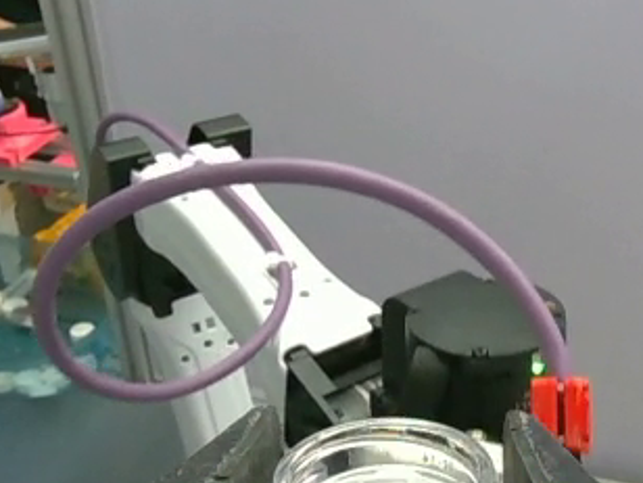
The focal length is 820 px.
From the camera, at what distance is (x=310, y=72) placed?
0.758m

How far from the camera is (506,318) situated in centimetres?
27.8

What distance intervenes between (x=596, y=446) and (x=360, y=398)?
1.984 ft

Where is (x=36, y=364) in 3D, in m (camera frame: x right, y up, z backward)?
(-0.338, -0.149, -1.015)

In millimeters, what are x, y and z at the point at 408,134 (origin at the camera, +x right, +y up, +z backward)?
(80, 96, -756)

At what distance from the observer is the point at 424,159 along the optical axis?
0.763 m

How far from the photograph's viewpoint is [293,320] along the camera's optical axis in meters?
0.405

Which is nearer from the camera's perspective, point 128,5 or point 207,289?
point 207,289

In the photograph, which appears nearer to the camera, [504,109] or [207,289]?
[207,289]

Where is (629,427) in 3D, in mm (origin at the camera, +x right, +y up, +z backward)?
(329, -198, -835)

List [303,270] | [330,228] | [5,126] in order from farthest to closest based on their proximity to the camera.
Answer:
[5,126], [330,228], [303,270]

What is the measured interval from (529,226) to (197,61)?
1.121ft

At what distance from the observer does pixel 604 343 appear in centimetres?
79.5

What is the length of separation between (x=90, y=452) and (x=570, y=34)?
64.8 centimetres

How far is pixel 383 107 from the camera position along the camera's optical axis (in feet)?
2.463

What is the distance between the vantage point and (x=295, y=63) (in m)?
0.759

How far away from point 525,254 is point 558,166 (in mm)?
97

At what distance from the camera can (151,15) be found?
2.565ft

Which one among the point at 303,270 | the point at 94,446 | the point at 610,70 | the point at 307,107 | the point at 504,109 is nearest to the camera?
the point at 303,270

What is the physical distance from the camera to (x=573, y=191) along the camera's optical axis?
28.70 inches

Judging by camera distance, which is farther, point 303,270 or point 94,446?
point 94,446

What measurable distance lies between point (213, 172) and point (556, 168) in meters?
0.529

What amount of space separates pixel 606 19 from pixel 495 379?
18.83 inches
